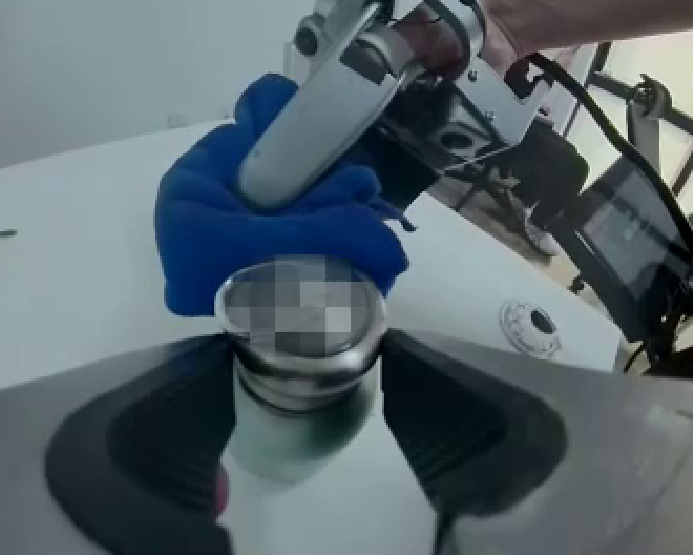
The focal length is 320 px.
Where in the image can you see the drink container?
(309, 480)

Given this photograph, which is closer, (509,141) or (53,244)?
(509,141)

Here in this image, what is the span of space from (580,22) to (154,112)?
1.436 meters

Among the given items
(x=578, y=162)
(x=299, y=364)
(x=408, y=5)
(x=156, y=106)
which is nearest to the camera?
(x=299, y=364)

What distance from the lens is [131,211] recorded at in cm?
28.6

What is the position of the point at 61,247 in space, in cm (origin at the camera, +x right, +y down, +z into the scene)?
(-26.7, -1.1, 23.4)

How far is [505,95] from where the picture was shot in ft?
0.455

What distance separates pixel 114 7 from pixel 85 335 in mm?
1197

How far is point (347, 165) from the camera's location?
4.81 inches

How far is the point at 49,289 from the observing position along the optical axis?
20.7 centimetres

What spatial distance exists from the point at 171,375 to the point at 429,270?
28.5 cm

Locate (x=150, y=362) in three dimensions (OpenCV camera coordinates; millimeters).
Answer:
(-48, 24, 73)

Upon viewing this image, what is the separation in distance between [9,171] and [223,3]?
3.827ft

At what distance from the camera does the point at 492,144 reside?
152 millimetres

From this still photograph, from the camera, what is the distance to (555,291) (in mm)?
341

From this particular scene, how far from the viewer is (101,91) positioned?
831 mm

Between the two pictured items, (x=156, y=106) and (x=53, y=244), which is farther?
(x=156, y=106)

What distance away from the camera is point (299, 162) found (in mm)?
108
